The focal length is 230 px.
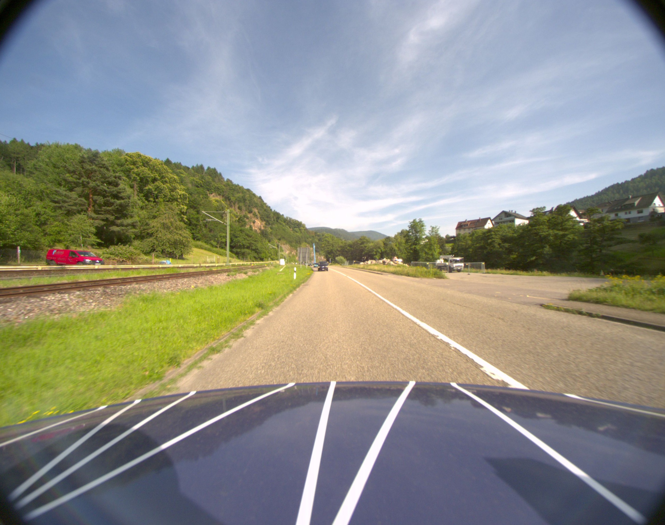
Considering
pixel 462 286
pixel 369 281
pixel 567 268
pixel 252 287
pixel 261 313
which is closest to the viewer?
pixel 261 313

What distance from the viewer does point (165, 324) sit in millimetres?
5721

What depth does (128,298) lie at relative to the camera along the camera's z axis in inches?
294

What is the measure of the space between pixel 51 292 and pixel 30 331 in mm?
4930

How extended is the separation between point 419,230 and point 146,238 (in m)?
70.5

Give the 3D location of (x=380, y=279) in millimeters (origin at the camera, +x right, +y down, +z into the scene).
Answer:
(4528, 1343, 22603)

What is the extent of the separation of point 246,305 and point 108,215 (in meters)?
48.4

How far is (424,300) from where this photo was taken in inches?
386

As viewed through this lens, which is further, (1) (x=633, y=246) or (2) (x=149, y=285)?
(1) (x=633, y=246)

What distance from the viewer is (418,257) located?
6888cm

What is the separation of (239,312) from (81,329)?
132 inches

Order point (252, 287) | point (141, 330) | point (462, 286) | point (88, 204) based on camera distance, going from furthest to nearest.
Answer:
point (88, 204), point (462, 286), point (252, 287), point (141, 330)

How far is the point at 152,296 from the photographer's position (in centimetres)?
841

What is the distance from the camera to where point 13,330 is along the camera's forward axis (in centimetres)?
450

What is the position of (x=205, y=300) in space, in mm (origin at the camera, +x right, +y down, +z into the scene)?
(-5060, 1380, 9188)

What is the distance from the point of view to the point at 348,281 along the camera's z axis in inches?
842

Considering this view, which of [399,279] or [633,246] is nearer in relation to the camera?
[399,279]

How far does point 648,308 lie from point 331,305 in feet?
28.7

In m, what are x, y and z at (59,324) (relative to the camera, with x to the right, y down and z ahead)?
(-5.90, 1.27, 5.03)

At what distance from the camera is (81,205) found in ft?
125

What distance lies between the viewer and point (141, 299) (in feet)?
25.5

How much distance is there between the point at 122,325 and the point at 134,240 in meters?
62.3
